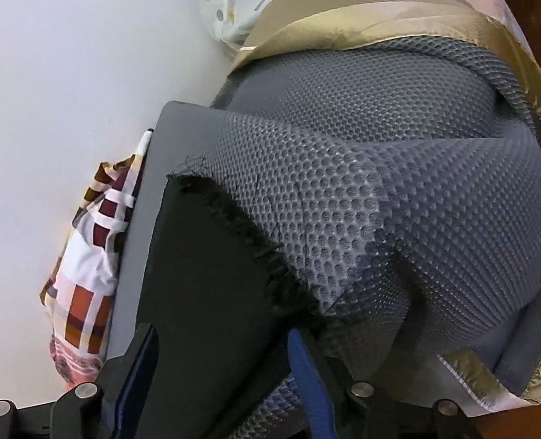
how about pixel x=350, y=92, is it farther than 30cm from the camera
Answer:
no
Need to know how much deeper pixel x=466, y=96 is than pixel x=437, y=154. A rough figure will do.
Answer:
4cm
Could you estimate how far pixel x=354, y=182 is from the camera? A rough figure will do.
Answer:
12cm
please estimate depth for pixel x=253, y=159
A rough figure will do.
Answer:
19cm
Tell me the distance from the viewpoint to pixel x=304, y=158. A rough figure will do.
Answer:
15cm
